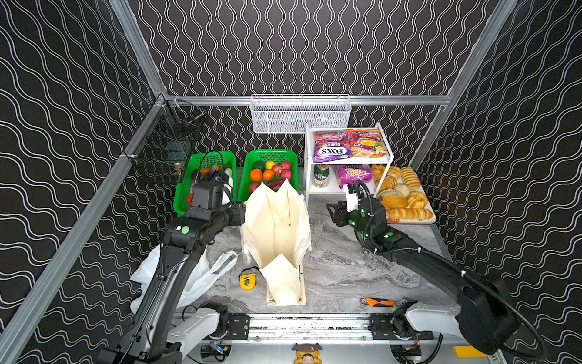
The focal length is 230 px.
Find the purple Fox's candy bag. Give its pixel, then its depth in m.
(327, 145), 0.794 m
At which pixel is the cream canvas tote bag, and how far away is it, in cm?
(275, 228), 98.9 cm
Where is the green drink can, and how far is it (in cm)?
(321, 172), 86.3 cm
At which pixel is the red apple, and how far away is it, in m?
(285, 173), 1.126 m
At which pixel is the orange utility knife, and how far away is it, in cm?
(372, 302), 80.1 cm
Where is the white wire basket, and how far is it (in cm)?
(267, 113), 86.6 cm
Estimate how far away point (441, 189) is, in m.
1.02
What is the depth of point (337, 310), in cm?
79.8
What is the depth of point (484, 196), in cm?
78.0
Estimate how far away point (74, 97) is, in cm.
55.6
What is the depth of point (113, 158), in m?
0.69
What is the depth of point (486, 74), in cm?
79.3
